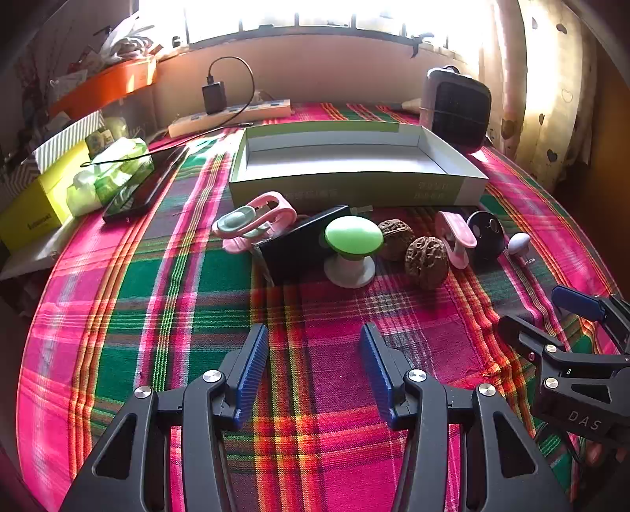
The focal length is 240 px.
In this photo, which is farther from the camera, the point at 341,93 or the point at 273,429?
the point at 341,93

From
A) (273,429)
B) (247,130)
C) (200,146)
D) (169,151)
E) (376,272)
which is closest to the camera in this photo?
(273,429)

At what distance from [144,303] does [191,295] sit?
0.040 m

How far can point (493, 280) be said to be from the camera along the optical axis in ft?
0.495

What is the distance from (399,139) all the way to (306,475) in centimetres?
36.7

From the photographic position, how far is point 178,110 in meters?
0.468

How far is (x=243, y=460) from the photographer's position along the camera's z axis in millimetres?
84

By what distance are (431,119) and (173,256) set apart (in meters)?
0.375

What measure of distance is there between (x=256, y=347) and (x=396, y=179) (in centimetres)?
16.2

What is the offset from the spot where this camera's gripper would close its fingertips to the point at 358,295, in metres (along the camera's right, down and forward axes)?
(0.026, -0.018, 0.014)

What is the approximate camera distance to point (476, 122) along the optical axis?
26.2 centimetres

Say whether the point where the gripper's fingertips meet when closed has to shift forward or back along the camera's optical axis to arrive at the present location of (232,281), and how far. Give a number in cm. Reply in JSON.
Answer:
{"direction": "forward", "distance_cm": 2.2}

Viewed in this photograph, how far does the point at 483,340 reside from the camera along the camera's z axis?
12.0 cm

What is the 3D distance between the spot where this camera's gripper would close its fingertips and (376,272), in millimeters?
57

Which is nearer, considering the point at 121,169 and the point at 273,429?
the point at 273,429

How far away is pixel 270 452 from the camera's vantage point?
0.286 feet

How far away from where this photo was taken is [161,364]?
0.113m

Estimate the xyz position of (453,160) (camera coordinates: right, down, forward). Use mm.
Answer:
(164, -127, 234)

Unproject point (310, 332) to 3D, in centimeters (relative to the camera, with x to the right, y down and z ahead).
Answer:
(-0.2, 3.6, 12.9)

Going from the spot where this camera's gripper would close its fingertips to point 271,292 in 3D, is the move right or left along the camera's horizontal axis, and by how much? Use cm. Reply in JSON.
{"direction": "left", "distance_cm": 2.7}

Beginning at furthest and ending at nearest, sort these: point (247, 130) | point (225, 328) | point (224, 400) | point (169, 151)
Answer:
point (169, 151) > point (247, 130) > point (225, 328) > point (224, 400)

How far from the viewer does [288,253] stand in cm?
13.8

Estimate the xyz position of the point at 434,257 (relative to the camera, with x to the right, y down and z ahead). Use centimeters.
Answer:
(6.9, -0.6, 12.9)

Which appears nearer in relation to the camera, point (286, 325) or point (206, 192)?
point (286, 325)

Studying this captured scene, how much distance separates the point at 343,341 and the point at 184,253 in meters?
0.134

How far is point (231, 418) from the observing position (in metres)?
0.061

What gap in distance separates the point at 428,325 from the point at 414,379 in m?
0.066
